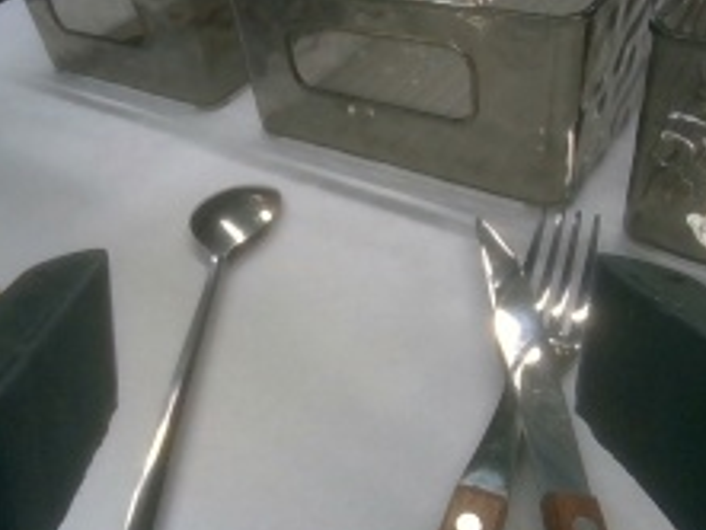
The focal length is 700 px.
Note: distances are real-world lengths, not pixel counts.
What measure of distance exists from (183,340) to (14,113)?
0.230m

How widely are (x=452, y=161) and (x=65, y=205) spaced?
0.176 m

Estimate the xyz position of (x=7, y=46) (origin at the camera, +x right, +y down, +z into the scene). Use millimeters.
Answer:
(-242, -154, 461)

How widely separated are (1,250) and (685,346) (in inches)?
11.17

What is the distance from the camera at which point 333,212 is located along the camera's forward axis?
0.281 m

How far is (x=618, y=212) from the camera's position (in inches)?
10.22

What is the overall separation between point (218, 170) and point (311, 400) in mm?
139

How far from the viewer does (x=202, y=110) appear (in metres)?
0.357

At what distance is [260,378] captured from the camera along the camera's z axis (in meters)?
0.225

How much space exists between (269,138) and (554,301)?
158mm

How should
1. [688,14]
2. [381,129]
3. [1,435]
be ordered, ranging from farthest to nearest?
[381,129]
[688,14]
[1,435]

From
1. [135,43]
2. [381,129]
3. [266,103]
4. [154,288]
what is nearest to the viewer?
[154,288]

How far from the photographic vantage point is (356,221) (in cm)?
27.5

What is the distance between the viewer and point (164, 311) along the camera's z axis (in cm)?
25.3

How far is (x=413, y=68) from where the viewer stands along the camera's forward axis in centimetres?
27.0

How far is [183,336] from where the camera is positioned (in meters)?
0.243

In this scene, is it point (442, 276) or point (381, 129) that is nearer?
point (442, 276)

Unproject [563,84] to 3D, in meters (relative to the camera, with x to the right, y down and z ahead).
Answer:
(0.066, -0.058, 0.227)

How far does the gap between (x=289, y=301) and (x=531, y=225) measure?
0.305ft

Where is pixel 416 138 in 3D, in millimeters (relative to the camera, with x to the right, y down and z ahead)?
(24, -50, 277)

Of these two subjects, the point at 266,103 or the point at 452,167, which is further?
the point at 266,103

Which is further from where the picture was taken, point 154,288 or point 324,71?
point 324,71

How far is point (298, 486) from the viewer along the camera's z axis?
0.195 m
